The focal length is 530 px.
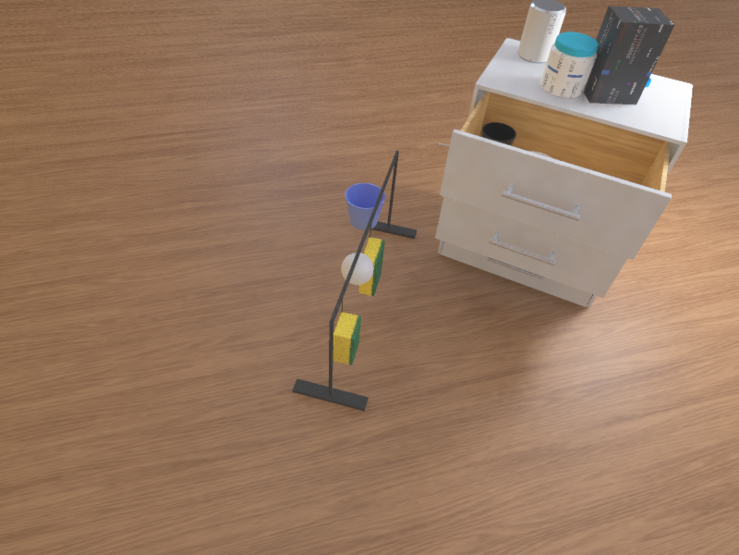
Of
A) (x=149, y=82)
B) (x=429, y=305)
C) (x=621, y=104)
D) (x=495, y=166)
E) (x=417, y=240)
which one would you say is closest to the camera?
(x=495, y=166)

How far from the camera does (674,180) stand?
5.736 ft

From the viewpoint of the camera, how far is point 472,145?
986mm

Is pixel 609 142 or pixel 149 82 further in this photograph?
pixel 149 82

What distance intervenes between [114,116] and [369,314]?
117.5 centimetres

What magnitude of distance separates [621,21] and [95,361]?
1.244 meters

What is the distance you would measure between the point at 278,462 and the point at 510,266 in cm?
70.8

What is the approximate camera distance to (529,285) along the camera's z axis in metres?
1.375

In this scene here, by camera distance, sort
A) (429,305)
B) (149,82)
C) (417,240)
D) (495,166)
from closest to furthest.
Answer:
(495,166) < (429,305) < (417,240) < (149,82)

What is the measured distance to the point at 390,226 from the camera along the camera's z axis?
4.912 ft

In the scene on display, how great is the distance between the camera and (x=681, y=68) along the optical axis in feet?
7.550

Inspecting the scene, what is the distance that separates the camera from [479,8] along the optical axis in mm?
2602

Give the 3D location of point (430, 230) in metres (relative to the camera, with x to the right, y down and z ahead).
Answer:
(0.174, -0.132, 1.513)

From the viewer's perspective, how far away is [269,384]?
1.153m

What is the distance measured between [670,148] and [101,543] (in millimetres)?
1279

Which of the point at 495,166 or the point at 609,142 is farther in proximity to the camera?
the point at 609,142

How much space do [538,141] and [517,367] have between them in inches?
20.22

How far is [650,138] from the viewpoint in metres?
1.088

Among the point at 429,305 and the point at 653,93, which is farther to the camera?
the point at 429,305

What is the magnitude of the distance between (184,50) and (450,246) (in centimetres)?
145.4

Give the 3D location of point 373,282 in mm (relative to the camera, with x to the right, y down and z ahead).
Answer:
(9, 11, 1181)

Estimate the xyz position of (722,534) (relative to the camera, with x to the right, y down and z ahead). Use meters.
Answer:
(0.664, 0.481, 1.002)

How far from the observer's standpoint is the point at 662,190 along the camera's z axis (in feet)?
3.129
